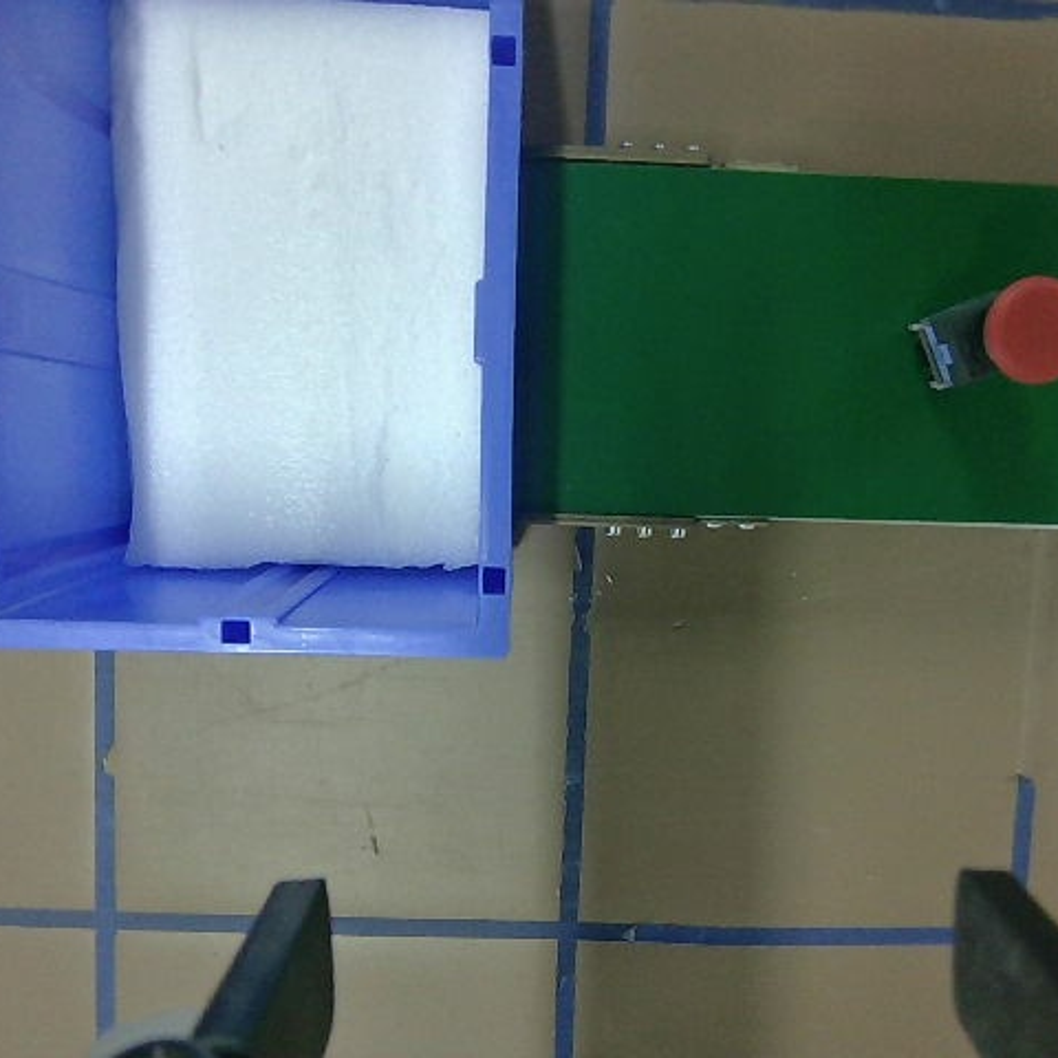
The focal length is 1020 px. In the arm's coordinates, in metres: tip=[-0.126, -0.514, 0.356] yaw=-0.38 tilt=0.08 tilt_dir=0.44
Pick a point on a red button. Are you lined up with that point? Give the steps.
Red button: pixel (1037, 325)
Where the gripper would land: (548, 605)
Error right in the image ~ 0.184 m
Error up in the image ~ 0.120 m
Image right, in the arm's axes = (cos(yaw), sin(yaw)) = (cos(-0.38), sin(-0.38)) = (0.929, -0.371)
Image up, in the arm's axes = (-sin(yaw), cos(yaw)) = (0.371, 0.929)
Move = error right * image right + error up * image up = 0.184 * (0.929, -0.371) + 0.120 * (0.371, 0.929) = (0.215, 0.043) m
Target = tip + move = (-0.126, -0.514) + (0.215, 0.043) = (0.089, -0.471) m
Distance to move = sqrt(0.215**2 + 0.043**2) = 0.219 m
Lined up (within 0.02 m)? 0.219 >= 0.02, so no
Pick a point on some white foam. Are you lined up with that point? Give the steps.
White foam: pixel (300, 142)
Where the gripper would land: (548, 605)
Error right in the image ~ -0.109 m
Error up in the image ~ 0.219 m
Image right, in the arm's axes = (cos(yaw), sin(yaw)) = (cos(-0.38), sin(-0.38)) = (0.929, -0.371)
Image up, in the arm's axes = (-sin(yaw), cos(yaw)) = (0.371, 0.929)
Move = error right * image right + error up * image up = -0.109 * (0.929, -0.371) + 0.219 * (0.371, 0.929) = (-0.020, 0.244) m
Target = tip + move = (-0.126, -0.514) + (-0.020, 0.244) = (-0.146, -0.270) m
Distance to move = sqrt((-0.020)**2 + 0.244**2) = 0.245 m
Lined up (within 0.02 m)? 0.245 >= 0.02, so no
